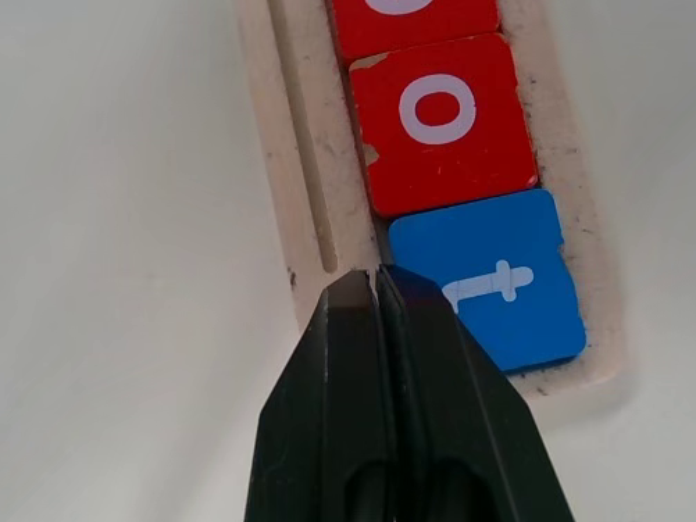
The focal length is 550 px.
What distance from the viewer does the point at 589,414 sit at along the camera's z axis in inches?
4.54

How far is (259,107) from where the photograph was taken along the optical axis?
118 mm

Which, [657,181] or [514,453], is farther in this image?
[657,181]

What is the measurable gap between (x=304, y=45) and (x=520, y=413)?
86 mm

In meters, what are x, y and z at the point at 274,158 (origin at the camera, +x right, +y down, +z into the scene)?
(-0.016, -0.022, 0.116)

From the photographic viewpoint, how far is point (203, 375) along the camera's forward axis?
12.7 cm

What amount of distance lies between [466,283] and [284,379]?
0.048 meters

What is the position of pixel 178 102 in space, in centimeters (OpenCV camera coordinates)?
(-4.0, -3.7, 12.6)

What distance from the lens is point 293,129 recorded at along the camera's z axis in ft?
0.378

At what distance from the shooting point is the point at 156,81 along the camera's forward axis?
128 mm

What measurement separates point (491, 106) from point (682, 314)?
0.060 metres

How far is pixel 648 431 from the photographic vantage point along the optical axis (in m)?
0.116

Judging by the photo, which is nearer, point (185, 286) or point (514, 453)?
point (514, 453)

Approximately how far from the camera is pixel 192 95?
126mm

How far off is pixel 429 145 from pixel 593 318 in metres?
0.049

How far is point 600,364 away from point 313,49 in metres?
0.089

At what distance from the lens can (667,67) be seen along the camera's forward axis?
4.62 inches

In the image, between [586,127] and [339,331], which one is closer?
[339,331]

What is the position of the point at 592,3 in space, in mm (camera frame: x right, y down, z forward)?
(54, -56, 117)

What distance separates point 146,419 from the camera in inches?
5.05
